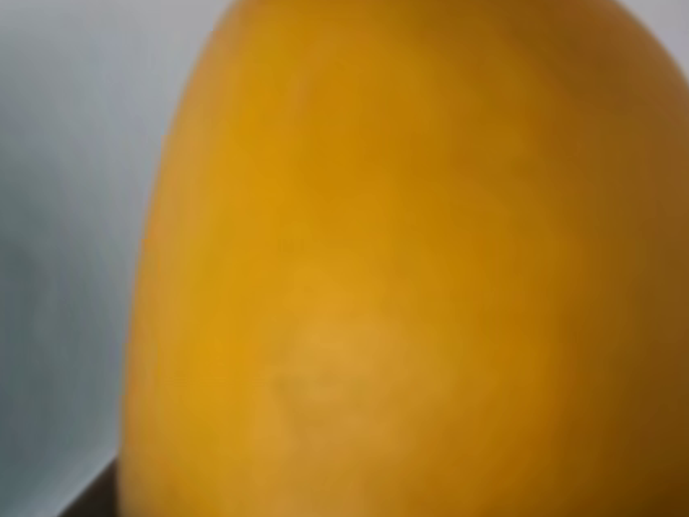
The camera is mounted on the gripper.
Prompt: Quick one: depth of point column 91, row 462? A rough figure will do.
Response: ~113mm.

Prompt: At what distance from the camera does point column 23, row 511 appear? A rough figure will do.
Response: ~101mm.

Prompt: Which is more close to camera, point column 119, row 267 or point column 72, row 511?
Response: Point column 72, row 511.

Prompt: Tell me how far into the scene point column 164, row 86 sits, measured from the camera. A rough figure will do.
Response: ~253mm.

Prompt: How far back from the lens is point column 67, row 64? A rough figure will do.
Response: ~250mm.

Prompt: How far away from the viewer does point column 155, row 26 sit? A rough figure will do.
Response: ~247mm.

